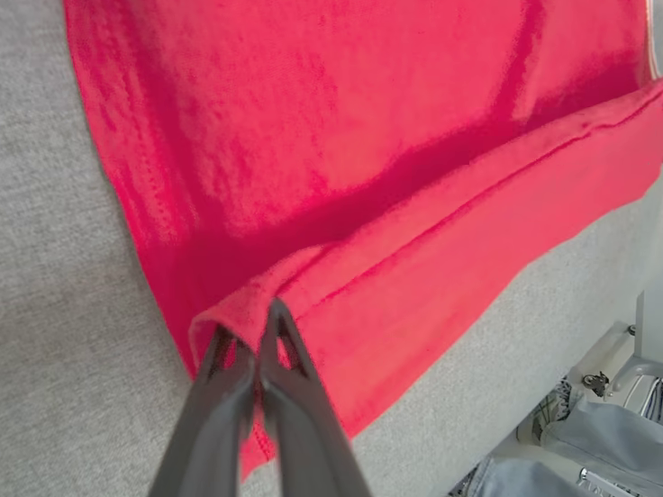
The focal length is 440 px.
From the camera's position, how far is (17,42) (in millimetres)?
108

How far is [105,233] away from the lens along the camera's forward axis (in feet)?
0.412

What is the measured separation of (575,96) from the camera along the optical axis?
0.254 metres

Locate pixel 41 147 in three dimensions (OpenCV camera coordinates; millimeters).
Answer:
(-79, -28, 112)

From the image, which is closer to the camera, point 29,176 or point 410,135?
point 29,176

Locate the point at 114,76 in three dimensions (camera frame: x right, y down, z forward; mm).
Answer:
(-60, -49, 118)

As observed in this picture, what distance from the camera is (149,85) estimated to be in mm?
124

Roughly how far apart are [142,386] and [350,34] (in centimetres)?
14.2

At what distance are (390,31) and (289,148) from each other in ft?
0.205

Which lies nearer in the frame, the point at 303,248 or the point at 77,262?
the point at 77,262

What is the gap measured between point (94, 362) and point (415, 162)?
144 mm

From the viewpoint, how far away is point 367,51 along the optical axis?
168 millimetres

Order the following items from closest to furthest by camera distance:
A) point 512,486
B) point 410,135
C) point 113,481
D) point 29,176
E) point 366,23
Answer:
point 29,176
point 113,481
point 366,23
point 410,135
point 512,486

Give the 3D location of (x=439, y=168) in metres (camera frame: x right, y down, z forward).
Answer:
(0.045, -0.034, 0.199)

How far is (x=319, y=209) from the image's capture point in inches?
6.42

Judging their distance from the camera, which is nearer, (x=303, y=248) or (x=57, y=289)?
(x=57, y=289)

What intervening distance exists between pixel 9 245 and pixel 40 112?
0.122 feet

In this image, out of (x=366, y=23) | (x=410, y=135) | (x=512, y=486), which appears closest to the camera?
(x=366, y=23)

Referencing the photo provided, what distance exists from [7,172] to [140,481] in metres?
0.108

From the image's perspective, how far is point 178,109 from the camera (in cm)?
12.9

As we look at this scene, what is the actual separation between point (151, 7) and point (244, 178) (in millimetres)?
54

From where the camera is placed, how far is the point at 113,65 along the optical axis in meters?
0.118

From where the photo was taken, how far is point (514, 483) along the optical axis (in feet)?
2.546
